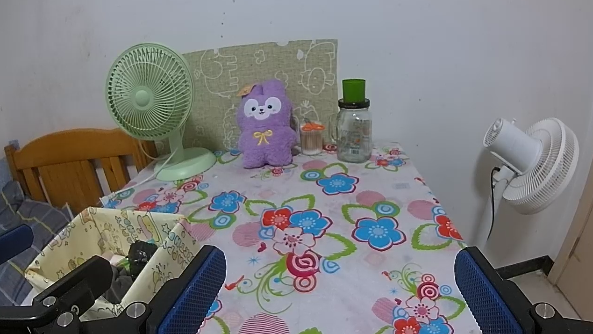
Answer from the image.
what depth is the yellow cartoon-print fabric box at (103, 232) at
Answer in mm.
312 mm or so.
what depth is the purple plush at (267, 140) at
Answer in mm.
637 mm or so.
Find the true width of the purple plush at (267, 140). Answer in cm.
Probably around 12.6 cm.
